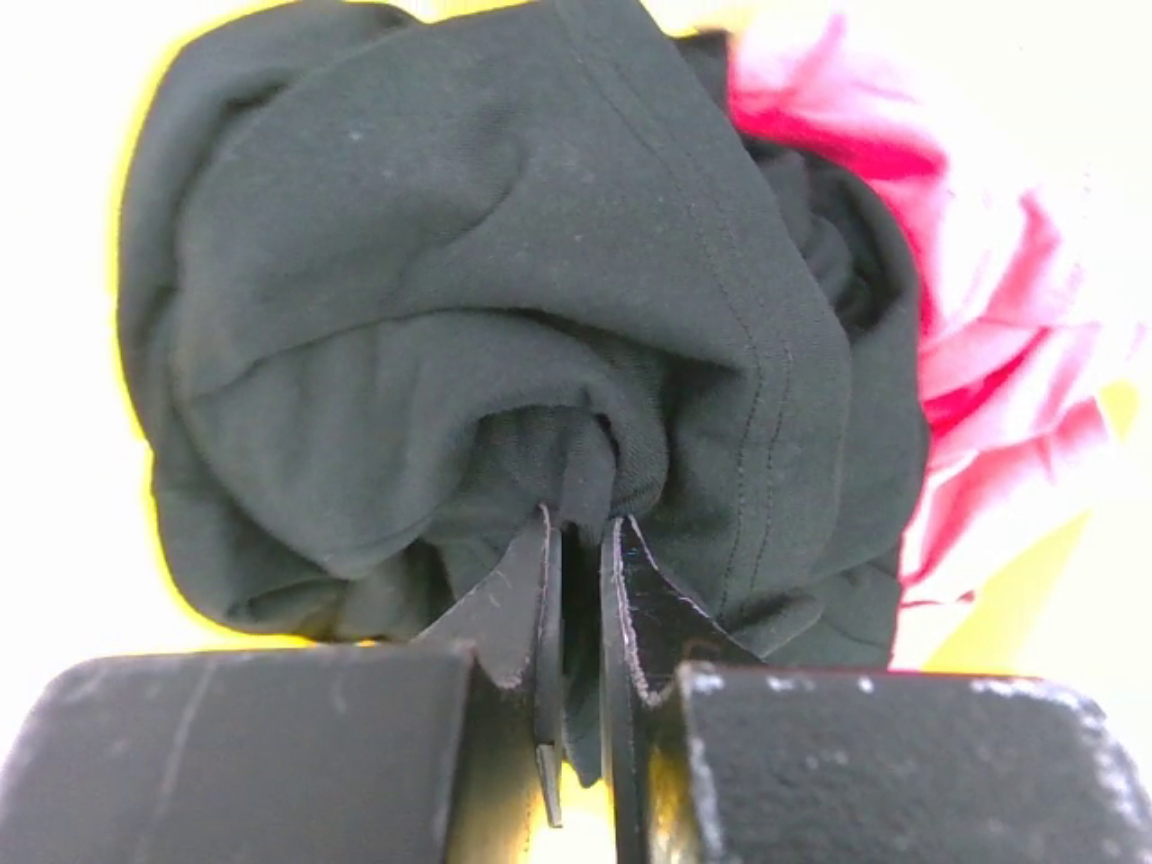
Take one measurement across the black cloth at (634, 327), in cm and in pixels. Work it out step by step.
Real size ≈ 18.0 cm
Edge pixels: (119, 300), (914, 343)
Size in the image = √((914 − 119)² + (343 − 300)²) = 796 px
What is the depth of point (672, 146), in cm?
13.0
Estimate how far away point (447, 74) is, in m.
0.128
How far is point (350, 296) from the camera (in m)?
0.130
